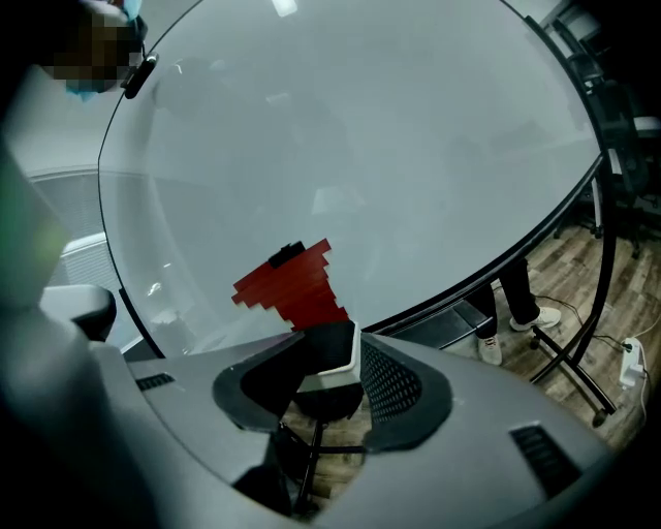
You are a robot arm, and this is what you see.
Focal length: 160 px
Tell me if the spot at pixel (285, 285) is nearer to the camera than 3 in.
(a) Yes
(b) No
(b)
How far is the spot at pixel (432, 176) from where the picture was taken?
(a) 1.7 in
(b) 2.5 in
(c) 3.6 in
(c)
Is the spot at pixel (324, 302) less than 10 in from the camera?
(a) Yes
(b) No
(a)
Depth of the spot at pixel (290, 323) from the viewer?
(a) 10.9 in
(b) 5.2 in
(b)
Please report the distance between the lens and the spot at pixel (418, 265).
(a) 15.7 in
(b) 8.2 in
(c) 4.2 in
(c)
